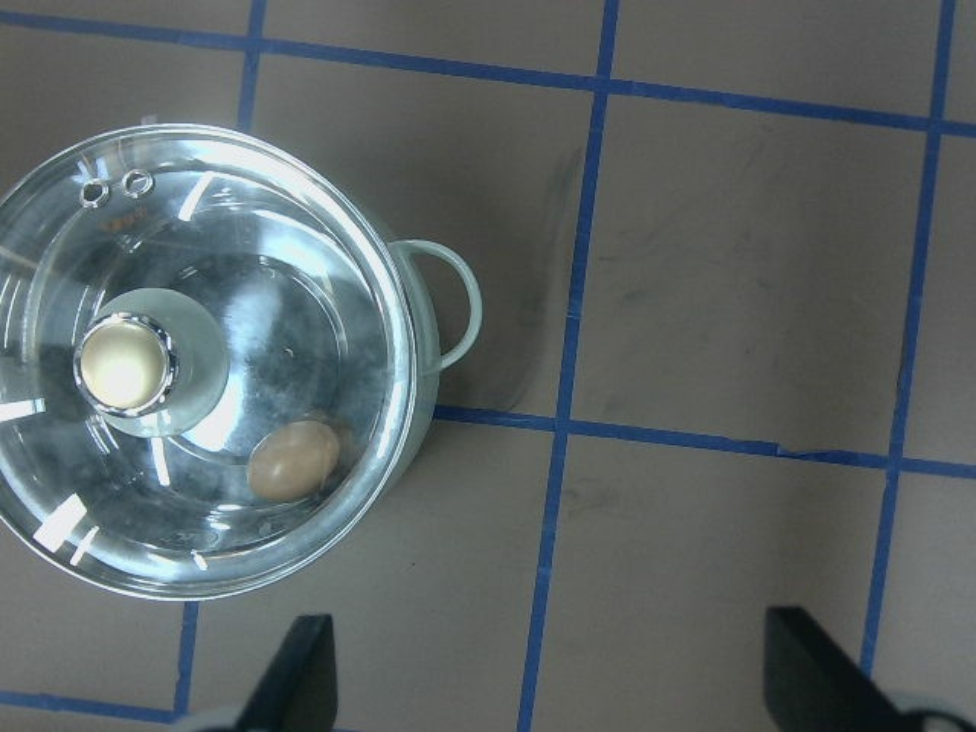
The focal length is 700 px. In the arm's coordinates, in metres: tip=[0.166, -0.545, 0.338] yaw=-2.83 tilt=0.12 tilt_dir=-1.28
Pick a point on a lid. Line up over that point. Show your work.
Lid: at (208, 366)
Spot straight below the gripper: (510, 461)
Offset right in the image ≈ -0.141 m
Offset up in the image ≈ 0.064 m
Image right, in the arm's axes = (cos(yaw), sin(yaw)) = (cos(-2.83), sin(-2.83)) = (-0.952, -0.307)
Image up, in the arm's axes = (-sin(yaw), cos(yaw)) = (0.307, -0.952)
Move = offset right * image right + offset up * image up = -0.141 * (-0.952, -0.307) + 0.064 * (0.307, -0.952) = (0.154, -0.018) m
Goal = tip + move = (0.166, -0.545) + (0.154, -0.018) = (0.320, -0.563) m
Length of the move = sqrt(0.154^2 + (-0.018)^2) = 0.155 m
Lined up to begin with (within 0.02 m)? 0.155 >= 0.02, so no
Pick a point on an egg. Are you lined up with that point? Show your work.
Egg: at (293, 461)
Spot straight below the gripper: (510, 461)
Offset right in the image ≈ -0.127 m
Offset up in the image ≈ 0.011 m
Image right, in the arm's axes = (cos(yaw), sin(yaw)) = (cos(-2.83), sin(-2.83)) = (-0.952, -0.307)
Image up, in the arm's axes = (-sin(yaw), cos(yaw)) = (0.307, -0.952)
Move = offset right * image right + offset up * image up = -0.127 * (-0.952, -0.307) + 0.011 * (0.307, -0.952) = (0.124, 0.029) m
Goal = tip + move = (0.166, -0.545) + (0.124, 0.029) = (0.290, -0.516) m
Length of the move = sqrt(0.124^2 + 0.029^2) = 0.127 m
Lined up (within 0.02 m)? 0.127 >= 0.02, so no
